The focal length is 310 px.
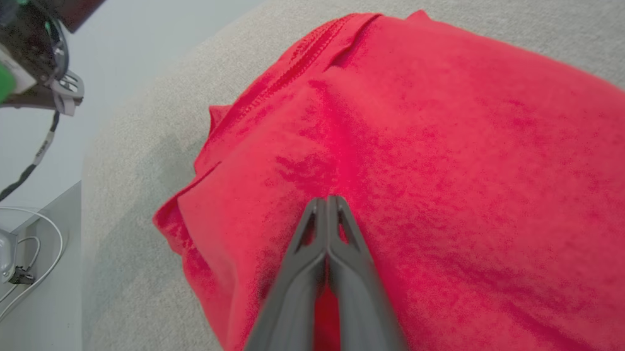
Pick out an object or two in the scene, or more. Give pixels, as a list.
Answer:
- red garment [479, 143]

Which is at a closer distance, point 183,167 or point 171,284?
point 171,284

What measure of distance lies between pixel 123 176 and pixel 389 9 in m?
0.271

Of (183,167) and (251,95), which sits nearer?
(251,95)

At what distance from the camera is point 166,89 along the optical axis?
1.107 feet

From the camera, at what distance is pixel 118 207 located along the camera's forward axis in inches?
9.36

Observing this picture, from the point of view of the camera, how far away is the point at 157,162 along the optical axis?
24.9cm

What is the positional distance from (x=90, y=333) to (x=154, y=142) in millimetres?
153

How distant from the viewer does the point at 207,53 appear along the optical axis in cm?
36.4

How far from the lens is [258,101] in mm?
172

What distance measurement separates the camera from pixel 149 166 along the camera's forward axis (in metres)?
0.251

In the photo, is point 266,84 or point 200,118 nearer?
point 266,84

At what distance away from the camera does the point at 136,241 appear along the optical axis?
0.205 meters

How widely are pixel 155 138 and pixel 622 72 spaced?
0.320 metres

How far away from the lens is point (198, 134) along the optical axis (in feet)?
0.817

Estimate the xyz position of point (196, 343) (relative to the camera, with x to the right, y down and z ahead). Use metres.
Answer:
(-0.053, 0.077, 0.141)

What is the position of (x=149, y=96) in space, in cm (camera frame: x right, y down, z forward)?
(-17.9, -8.7, 34.5)

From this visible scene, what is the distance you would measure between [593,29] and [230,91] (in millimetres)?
259
